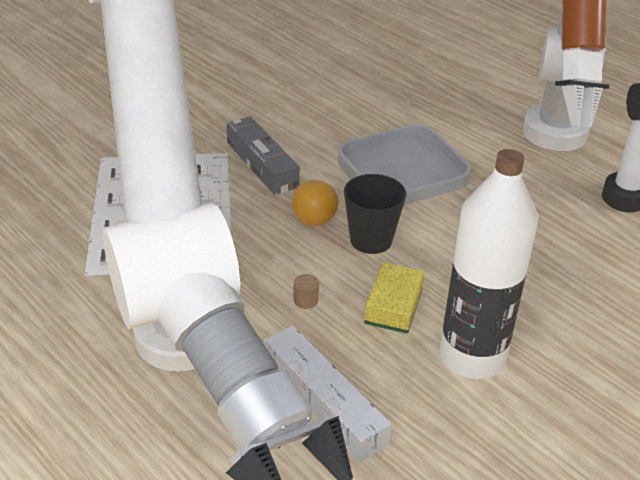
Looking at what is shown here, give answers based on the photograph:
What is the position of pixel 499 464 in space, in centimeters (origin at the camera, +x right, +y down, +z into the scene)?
(20.9, 26.1, 105.6)

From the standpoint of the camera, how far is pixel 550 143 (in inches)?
61.36

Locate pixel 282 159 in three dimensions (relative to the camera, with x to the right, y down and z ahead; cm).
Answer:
(-6.0, -12.9, 145.5)

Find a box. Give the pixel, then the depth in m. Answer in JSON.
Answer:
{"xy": [263, 155], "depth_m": 1.462}

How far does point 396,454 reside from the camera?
1063 mm

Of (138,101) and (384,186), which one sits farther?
(384,186)

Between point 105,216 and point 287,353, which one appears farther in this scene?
point 105,216

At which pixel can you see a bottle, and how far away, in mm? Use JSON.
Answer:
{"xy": [489, 271], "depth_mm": 1045}

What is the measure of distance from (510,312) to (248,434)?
0.473 meters

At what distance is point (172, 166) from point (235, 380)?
0.203 metres

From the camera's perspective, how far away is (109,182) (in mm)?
1464

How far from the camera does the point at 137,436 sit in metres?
1.073

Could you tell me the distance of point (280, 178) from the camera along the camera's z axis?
1.435 m

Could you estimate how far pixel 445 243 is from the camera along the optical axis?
4.486 ft

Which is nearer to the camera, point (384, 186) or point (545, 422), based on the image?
point (545, 422)

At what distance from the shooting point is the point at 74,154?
59.99 inches

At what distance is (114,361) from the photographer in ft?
3.821

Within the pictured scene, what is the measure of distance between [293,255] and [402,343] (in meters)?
0.230

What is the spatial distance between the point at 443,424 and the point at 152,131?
52.2 cm
